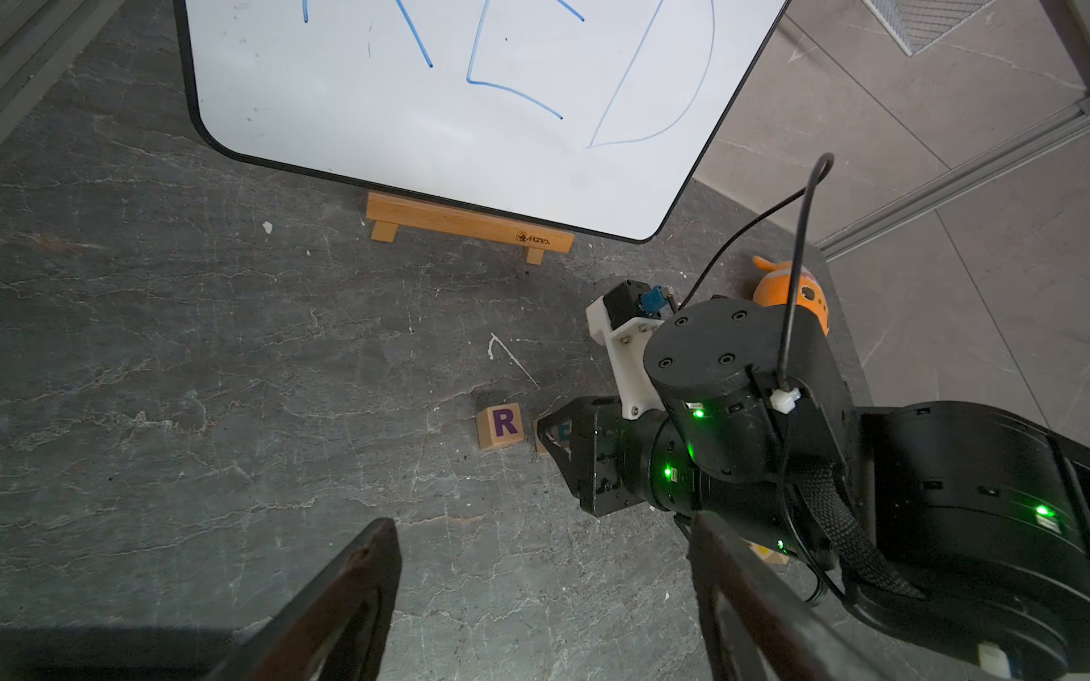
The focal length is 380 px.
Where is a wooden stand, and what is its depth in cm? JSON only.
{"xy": [392, 211], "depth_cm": 30.4}
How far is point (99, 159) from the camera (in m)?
0.267
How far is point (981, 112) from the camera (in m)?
0.605
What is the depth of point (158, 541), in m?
0.219
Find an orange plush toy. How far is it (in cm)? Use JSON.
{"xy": [770, 294], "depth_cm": 55.3}
